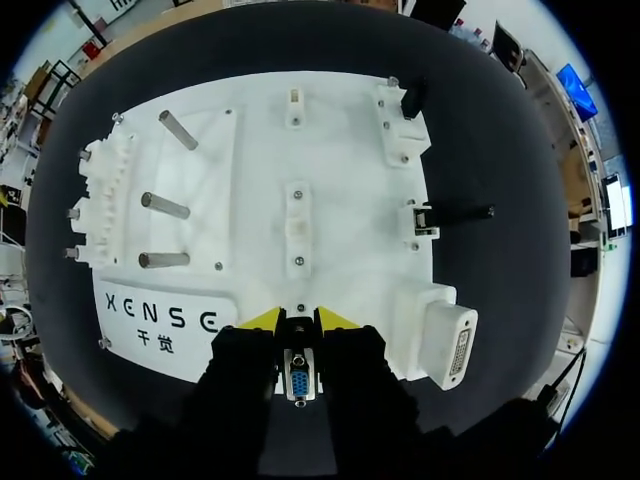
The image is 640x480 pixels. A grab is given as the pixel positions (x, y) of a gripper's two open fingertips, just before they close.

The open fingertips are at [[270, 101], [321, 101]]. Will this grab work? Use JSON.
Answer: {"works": true}

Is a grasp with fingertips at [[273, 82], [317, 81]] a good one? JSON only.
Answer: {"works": false, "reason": "misses"}

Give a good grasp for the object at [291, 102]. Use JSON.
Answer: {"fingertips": [[270, 107], [318, 107]]}

